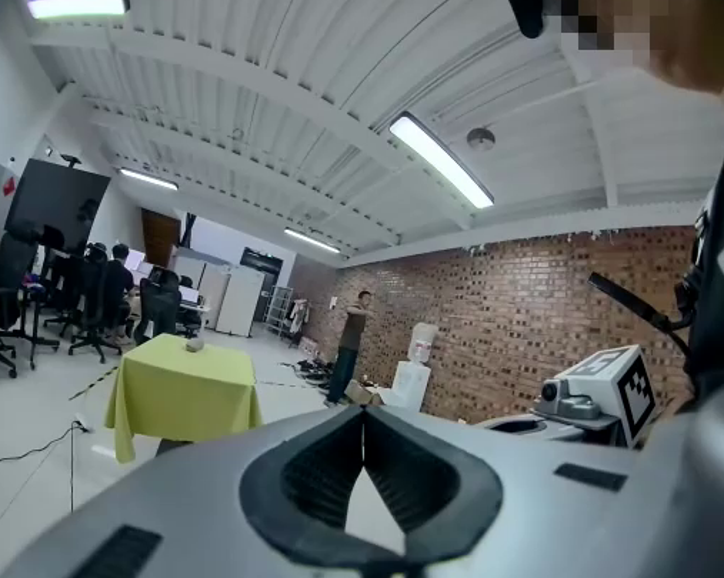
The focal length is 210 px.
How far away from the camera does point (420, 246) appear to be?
3.367 m

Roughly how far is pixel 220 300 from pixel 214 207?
7.445ft

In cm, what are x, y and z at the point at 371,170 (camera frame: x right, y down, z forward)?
(12.1, -141.9, 242.6)

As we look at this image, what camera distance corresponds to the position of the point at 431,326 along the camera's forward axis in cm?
254.2

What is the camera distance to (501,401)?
171.7 cm

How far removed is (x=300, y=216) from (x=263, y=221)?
101.2cm

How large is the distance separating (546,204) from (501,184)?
55.6cm

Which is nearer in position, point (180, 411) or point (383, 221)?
point (180, 411)

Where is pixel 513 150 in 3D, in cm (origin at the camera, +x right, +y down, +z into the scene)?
(134.1, -125.2, 153.3)

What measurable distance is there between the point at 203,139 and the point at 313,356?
4.834 meters

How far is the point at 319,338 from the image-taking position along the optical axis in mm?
5383

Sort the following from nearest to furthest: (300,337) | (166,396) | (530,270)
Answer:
1. (166,396)
2. (530,270)
3. (300,337)

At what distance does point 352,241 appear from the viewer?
491.4 cm

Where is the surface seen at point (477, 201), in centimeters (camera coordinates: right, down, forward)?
(107.2, -82.1, 182.1)

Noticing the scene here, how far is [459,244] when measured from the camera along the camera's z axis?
274.3 cm

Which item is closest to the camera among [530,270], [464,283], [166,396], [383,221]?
[166,396]

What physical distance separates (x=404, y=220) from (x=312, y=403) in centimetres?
302.9

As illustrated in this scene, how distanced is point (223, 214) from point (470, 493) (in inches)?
210.24

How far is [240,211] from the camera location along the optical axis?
4174 mm

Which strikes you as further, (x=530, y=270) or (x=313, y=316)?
(x=313, y=316)

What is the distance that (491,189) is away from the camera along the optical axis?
210.3 centimetres

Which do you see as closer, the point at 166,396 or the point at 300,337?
the point at 166,396

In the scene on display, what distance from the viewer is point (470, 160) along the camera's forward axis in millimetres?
1850
